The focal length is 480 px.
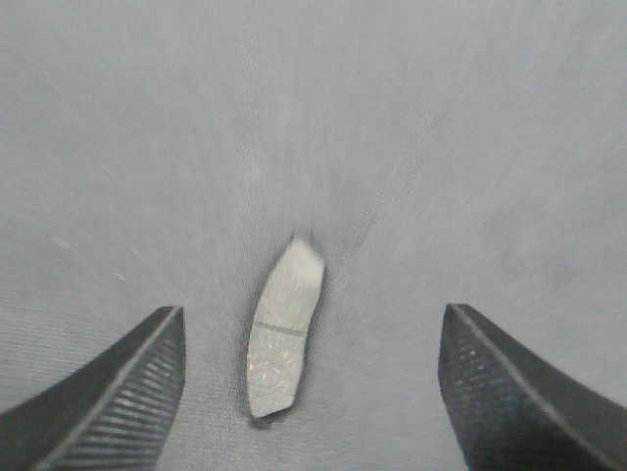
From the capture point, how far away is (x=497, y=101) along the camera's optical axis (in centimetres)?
35.0

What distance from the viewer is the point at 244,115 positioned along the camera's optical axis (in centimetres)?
33.9

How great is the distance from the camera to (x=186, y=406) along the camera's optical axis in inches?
11.47

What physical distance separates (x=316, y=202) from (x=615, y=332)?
211mm

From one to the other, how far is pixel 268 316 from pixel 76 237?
13.4 centimetres

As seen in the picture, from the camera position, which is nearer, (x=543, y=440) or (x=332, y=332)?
(x=543, y=440)

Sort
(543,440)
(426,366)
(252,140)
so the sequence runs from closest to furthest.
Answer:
1. (543,440)
2. (426,366)
3. (252,140)

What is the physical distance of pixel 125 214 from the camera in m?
0.319

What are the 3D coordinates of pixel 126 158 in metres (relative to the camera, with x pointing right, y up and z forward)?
(-0.125, 0.041, 0.327)

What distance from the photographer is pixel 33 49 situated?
0.342 meters

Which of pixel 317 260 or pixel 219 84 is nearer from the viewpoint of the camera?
pixel 317 260

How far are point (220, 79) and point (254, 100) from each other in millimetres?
28

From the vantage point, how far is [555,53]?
361 millimetres

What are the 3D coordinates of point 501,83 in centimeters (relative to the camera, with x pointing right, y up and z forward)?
(13.7, 9.8, 35.4)

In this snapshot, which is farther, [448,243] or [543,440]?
[448,243]

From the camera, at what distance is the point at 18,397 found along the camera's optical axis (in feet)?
0.952

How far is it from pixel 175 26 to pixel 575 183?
0.304 meters

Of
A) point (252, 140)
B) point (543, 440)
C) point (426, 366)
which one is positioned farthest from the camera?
point (252, 140)

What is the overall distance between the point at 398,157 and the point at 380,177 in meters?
0.019

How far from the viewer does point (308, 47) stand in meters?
0.353

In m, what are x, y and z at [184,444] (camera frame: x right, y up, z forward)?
(-0.076, -0.133, 0.288)

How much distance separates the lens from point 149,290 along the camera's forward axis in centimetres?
30.8

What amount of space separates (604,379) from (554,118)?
0.587ft
